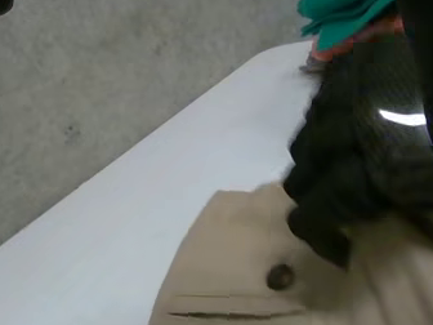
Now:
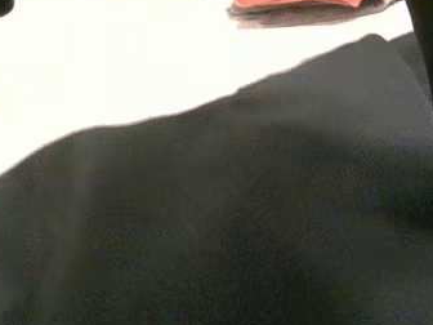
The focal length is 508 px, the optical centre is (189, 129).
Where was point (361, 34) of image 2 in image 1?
out of view
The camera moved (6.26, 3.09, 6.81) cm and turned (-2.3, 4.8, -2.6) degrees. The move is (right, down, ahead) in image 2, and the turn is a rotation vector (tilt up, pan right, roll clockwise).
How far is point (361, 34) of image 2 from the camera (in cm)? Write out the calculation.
In image 1: out of view, so can't triangulate
Depth ≈ 46.0 cm
